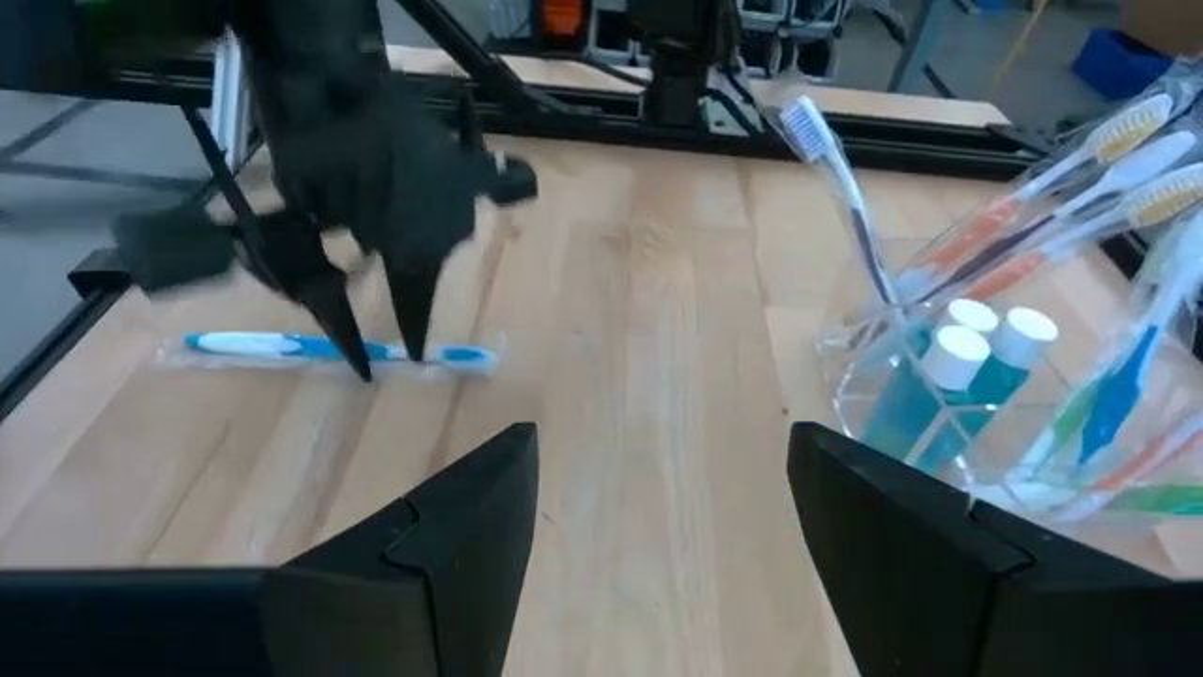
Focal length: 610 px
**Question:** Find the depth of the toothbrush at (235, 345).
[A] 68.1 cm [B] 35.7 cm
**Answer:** B

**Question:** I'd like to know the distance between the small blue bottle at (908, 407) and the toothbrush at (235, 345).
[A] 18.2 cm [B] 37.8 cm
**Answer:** B

